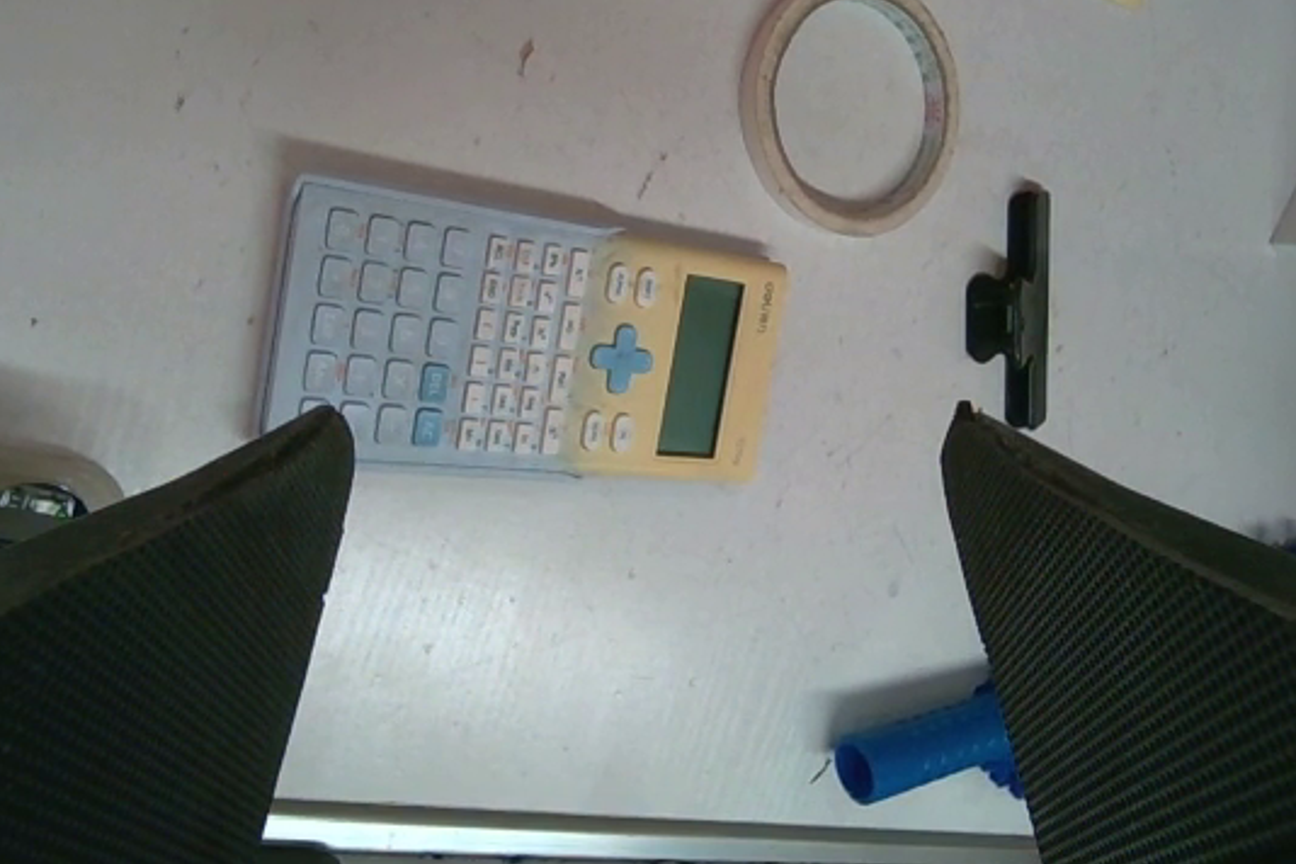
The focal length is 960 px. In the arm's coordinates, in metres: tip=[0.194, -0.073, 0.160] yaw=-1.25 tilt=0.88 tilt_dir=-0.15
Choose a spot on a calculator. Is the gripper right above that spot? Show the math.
Calculator: at (479, 338)
Where the gripper would land: (416, 327)
Offset right in the image ≈ 0.018 m
Offset up in the image ≈ -0.004 m
Image right, in the arm's axes = (cos(yaw), sin(yaw)) = (cos(-1.25), sin(-1.25)) = (0.315, -0.949)
Image up, in the arm's axes = (-sin(yaw), cos(yaw)) = (0.949, 0.315)
Move = offset right × image right + offset up × image up = 0.018 × (0.315, -0.949) + (-0.004) × (0.949, 0.315) = (0.002, -0.018) m
Goal = tip + move = (0.194, -0.073) + (0.002, -0.018) = (0.196, -0.091) m
Distance to move = √(0.002² + (-0.018)²) = 0.018 m
Lined up (within 0.02 m)? 0.018 < 0.02, so yes
